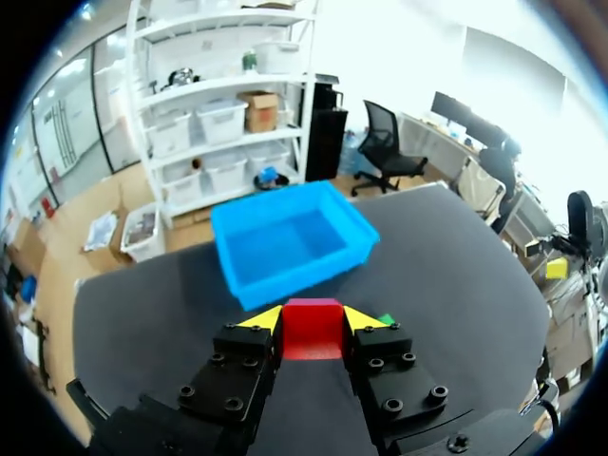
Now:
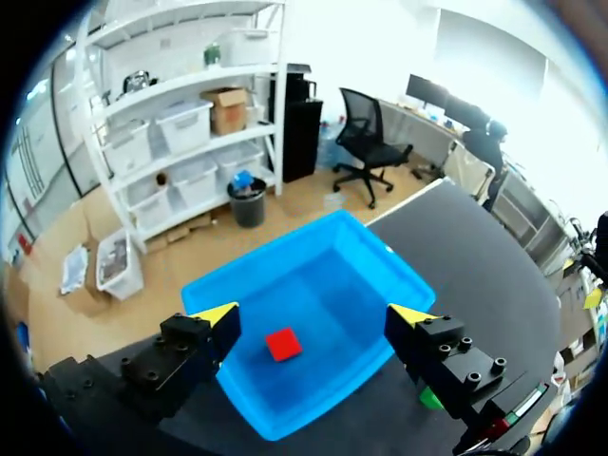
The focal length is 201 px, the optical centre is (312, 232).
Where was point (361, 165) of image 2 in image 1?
[379, 174]
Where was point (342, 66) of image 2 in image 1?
[370, 79]
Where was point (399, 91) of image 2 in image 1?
[425, 108]
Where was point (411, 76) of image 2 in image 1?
[437, 93]
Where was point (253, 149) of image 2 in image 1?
[280, 148]
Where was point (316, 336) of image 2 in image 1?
[293, 260]
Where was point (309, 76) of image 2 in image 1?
[337, 87]
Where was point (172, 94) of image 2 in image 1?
[212, 92]
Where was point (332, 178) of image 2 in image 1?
[352, 183]
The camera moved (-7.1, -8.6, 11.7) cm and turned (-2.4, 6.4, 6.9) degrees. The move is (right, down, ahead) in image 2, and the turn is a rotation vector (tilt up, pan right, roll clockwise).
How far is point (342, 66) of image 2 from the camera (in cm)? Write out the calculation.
In image 1: (370, 79)
Lens distortion: too large to triangulate
Depth by eye ≈ 153.4 cm
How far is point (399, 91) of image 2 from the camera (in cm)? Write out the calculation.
In image 1: (425, 108)
Lens distortion: too large to triangulate
Depth by eye ≈ 219.0 cm
